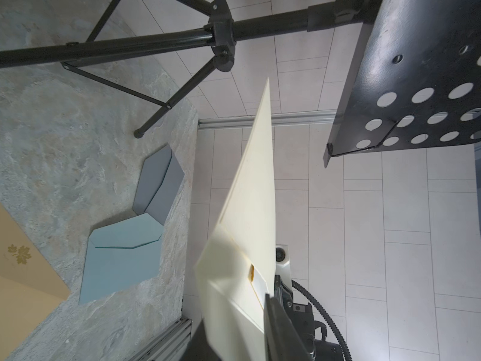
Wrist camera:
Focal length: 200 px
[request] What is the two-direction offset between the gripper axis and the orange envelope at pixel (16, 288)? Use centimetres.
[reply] 31.4 centimetres left, 14.9 centimetres down.
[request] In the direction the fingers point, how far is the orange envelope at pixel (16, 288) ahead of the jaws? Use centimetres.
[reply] 12.6 centimetres.
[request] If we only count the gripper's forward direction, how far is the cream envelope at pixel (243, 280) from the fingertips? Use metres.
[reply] 0.006 metres.
